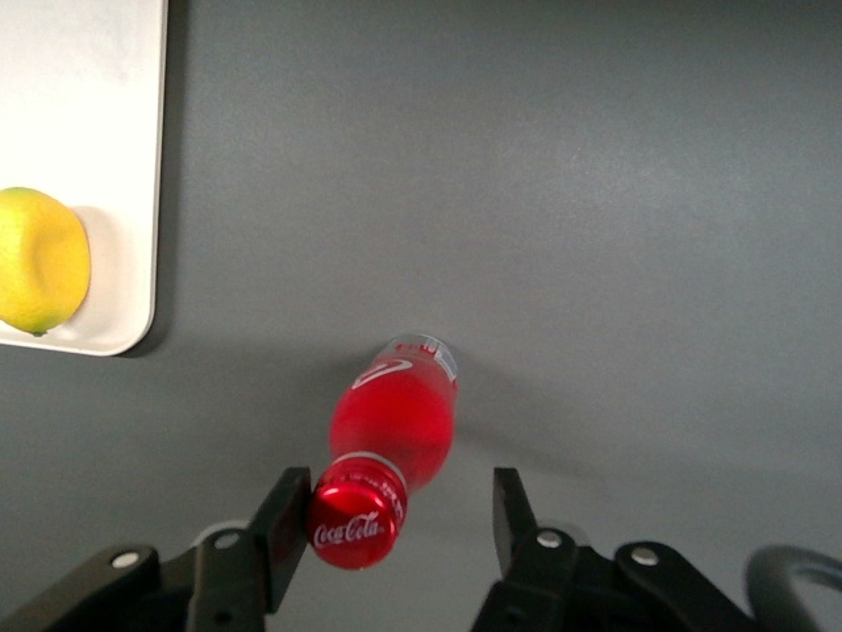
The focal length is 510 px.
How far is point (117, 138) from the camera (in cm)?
30.4
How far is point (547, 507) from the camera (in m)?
0.317
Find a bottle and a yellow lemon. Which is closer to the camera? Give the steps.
Bottle: at (392, 418), depth ≈ 17.0 cm
Yellow lemon: at (45, 253), depth ≈ 27.7 cm
Depths: 17.0 < 27.7
Closer: bottle
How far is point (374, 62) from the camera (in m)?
0.295
